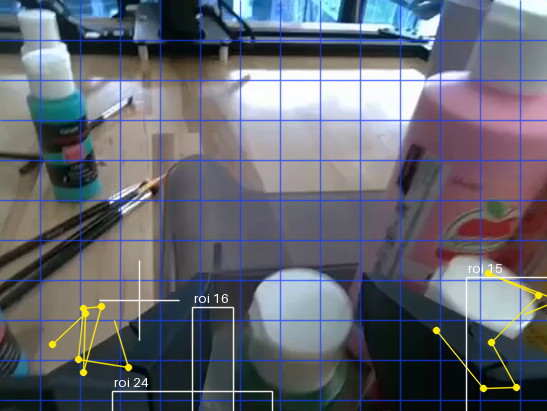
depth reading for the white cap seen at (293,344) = 10.4cm
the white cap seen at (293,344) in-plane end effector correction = 0.1cm left, 1.2cm down
